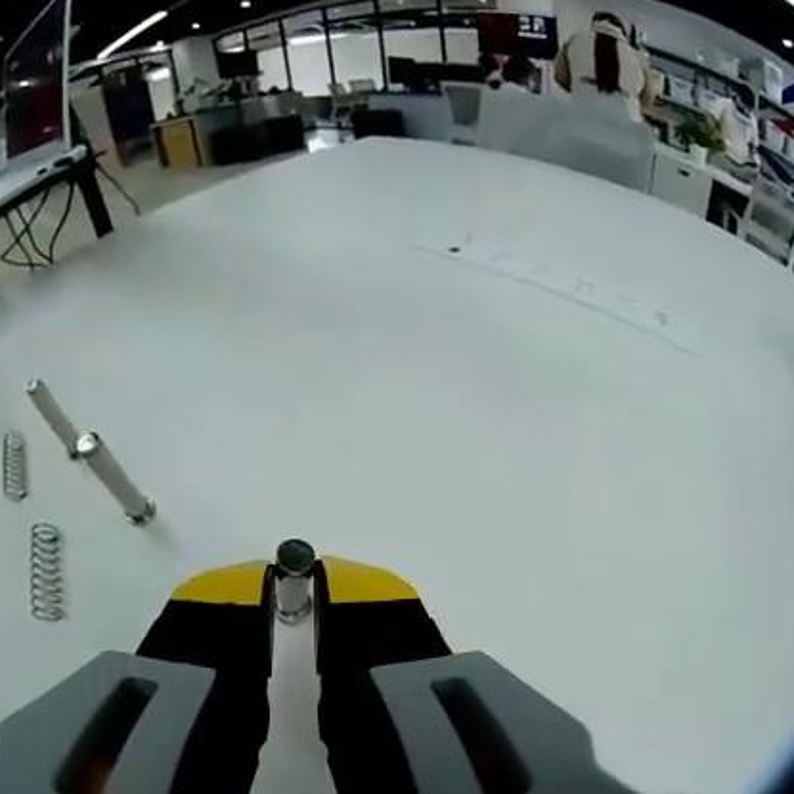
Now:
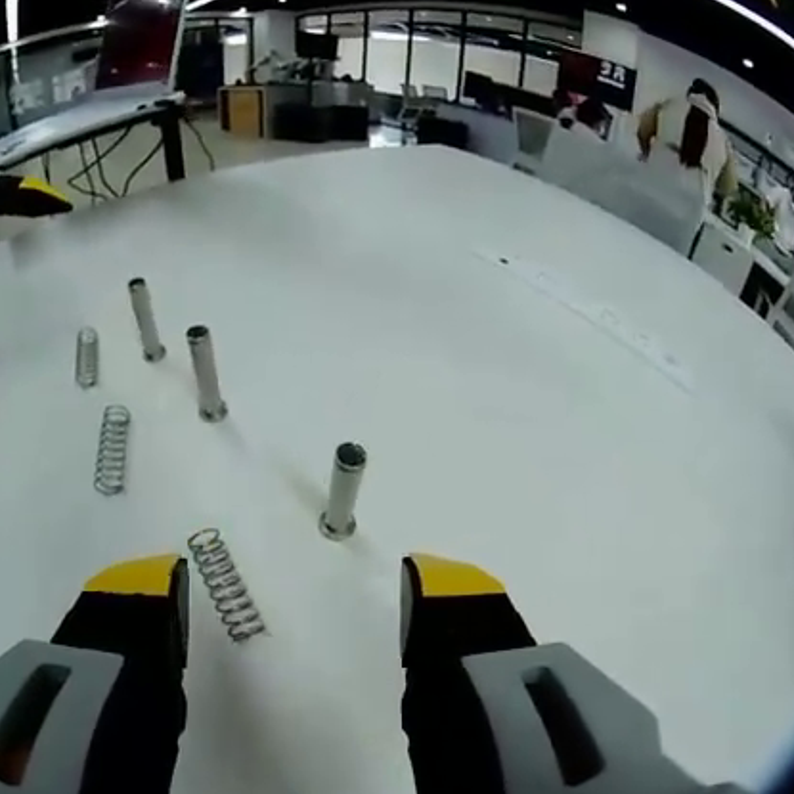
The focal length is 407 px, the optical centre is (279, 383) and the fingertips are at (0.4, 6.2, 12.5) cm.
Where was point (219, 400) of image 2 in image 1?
[142, 502]
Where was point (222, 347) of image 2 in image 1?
[149, 429]
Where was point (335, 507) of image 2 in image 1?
[285, 602]
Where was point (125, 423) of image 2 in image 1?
[54, 540]
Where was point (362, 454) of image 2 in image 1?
[304, 556]
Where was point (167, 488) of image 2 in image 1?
[105, 606]
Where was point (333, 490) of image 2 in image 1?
[281, 591]
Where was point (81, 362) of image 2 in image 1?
[8, 472]
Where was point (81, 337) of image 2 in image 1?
[7, 443]
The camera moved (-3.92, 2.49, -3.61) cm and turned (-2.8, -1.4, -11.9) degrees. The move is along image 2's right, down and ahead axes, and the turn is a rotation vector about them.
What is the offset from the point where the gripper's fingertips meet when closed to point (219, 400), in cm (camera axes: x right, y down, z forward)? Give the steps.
Match in image 1: (142, 502)
Lens distortion: too large to triangulate
Depth by eye ≈ 22.5 cm
Right of the camera = (x − centre x) × depth / focal length = (219 − 279) × 22.5 / 407 = -3.3 cm
Down from the camera = (y − centre y) × depth / focal length = (400 − 383) × 22.5 / 407 = 0.9 cm
From the fingertips = (right, down, depth) − fingertips = (-3.3, 0.9, 22.5) − (0.4, 6.2, 12.5) = (-3.7, -5.3, 10.0) cm
Between the fingers? no
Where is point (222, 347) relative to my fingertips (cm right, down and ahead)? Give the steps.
Match in image 1: (149, 429)
Lens distortion: too large to triangulate
Depth by eye ≈ 27.8 cm
Right of the camera = (x − centre x) × depth / focal length = (222 − 279) × 27.8 / 407 = -3.9 cm
Down from the camera = (y − centre y) × depth / focal length = (347 − 383) × 27.8 / 407 = -2.5 cm
From the fingertips = (right, down, depth) − fingertips = (-3.9, -2.5, 27.8) − (0.4, 6.2, 12.5) = (-4.3, -8.7, 15.3) cm
Between the fingers? no
